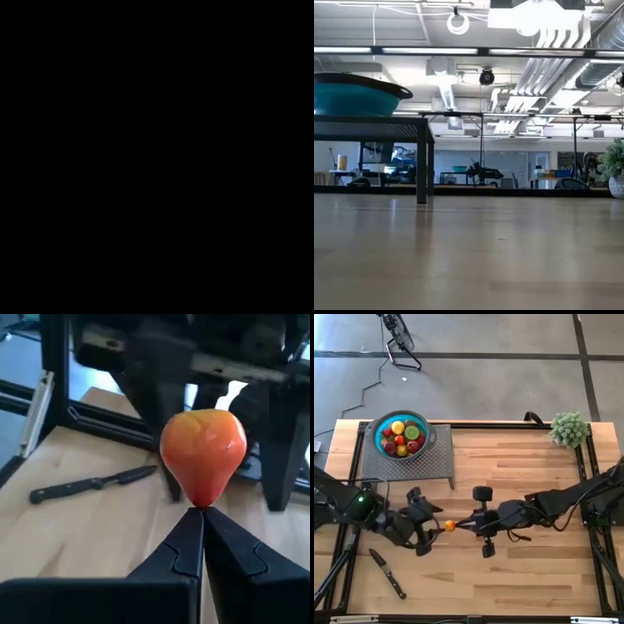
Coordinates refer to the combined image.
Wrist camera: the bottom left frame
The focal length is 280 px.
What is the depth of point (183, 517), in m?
0.093
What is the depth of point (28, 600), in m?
0.034
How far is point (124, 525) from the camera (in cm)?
41.4
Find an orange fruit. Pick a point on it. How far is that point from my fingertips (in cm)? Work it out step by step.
Where the fingertips would meet: at (206, 516), depth ≈ 10.9 cm
Orange fruit: at (204, 456), depth ≈ 9.3 cm
Ahead = object depth − fingertip depth = 9.3 − 10.9 = -1.6 cm
Right of the fingertips ≈ -0.2 cm
Down from the fingertips ≈ -2.3 cm
Straight-line distance = √(ahead² + right² + down²) = √((-1.6)² + (-0.2)² + (-2.3)²) = 2.8 cm
